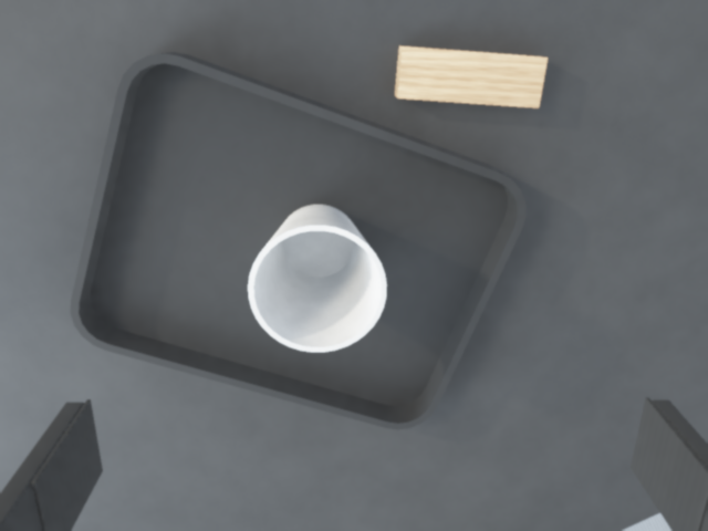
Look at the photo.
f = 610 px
**What translation, sideways and vertical only, points the jaws at the block seen at column 469, row 76 (metres)?**
right: 0.080 meters / up: 0.035 meters

**Determine how far the end effector tips are from the cup seen at column 318, row 282. Answer in metres.**
~0.342 meters

**How far does the arm still need to advance before the fingertips are even with the block seen at column 469, row 76 (metres)?**
~0.326 meters

**what's the side-to-side gap from the fingers to the spot at column 417, row 371
Answer in metres.**
right: 0.056 meters

**Please report the distance between the fingertips and the spot at column 605, row 273. Answer in metres.**
~0.414 meters

**How much more forward travel do the fingers need to be level with the spot at column 599, row 354 (metres)?**
~0.345 meters

